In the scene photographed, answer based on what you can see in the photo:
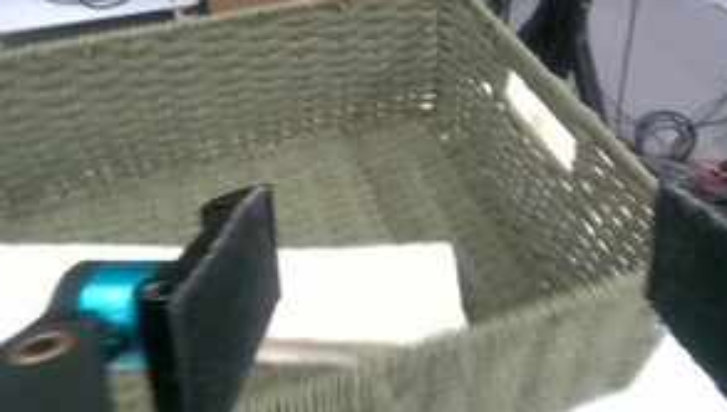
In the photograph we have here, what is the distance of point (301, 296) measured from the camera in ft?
1.037

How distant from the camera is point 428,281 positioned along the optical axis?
1.018ft

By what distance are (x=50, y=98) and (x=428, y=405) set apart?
0.288m

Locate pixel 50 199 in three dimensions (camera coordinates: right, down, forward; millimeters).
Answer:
(-214, -5, 388)

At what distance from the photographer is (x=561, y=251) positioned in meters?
0.308

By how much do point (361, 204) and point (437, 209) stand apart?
5.4cm

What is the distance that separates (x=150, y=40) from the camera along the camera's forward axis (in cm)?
33.4

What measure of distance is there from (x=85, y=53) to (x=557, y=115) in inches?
10.78

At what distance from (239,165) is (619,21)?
1.861m

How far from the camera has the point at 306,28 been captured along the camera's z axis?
36.2 cm

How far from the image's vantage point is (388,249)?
0.330 meters

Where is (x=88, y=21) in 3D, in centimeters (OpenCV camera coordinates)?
(-79.7, -53.9, 162.0)

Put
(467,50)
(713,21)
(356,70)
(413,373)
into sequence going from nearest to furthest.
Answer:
(413,373) < (467,50) < (356,70) < (713,21)

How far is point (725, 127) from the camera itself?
143.7 cm

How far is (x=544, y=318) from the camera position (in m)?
0.194

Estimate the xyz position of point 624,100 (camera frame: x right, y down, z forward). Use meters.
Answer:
(0.783, -0.317, 1.555)

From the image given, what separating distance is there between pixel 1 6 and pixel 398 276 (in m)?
1.822

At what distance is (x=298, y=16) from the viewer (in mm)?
354

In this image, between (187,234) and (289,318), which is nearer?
(289,318)

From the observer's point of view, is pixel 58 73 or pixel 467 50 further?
pixel 467 50

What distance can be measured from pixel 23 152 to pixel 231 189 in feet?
0.423

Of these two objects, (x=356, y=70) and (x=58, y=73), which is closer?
(x=58, y=73)

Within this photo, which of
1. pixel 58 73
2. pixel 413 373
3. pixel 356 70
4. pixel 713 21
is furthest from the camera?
pixel 713 21
